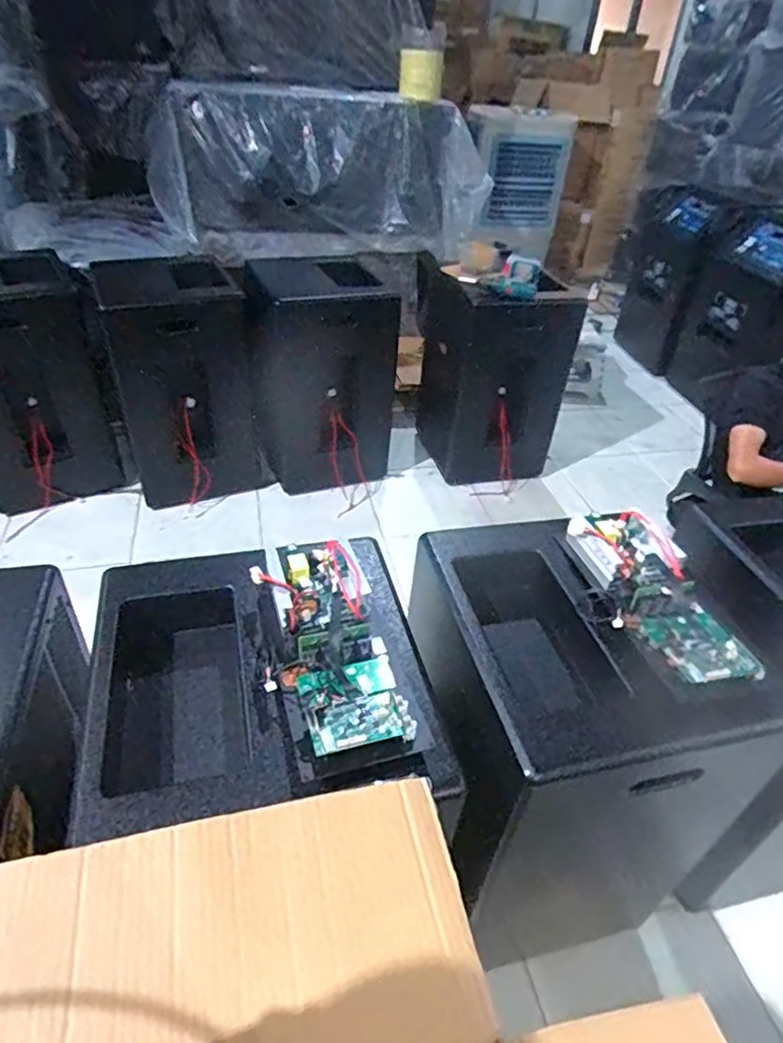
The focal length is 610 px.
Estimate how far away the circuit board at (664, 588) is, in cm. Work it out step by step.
Endpoints: (594, 514), (715, 683)
Real size ≈ 29.6 cm
Size in pixels = √((715 - 594)² + (683 - 514)²) = 208 px
Distance from the camera = focal length × real size / size in pixels = 610 × 29.6 / 208 = 86.8 cm
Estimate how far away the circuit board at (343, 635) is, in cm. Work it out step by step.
Endpoints: (287, 546), (357, 749)
Real size ≈ 26.6 cm
Size in pixels = √((357 - 287)² + (749 - 546)²) = 215 px
Distance from the camera = focal length × real size / size in pixels = 610 × 26.6 / 215 = 75.5 cm
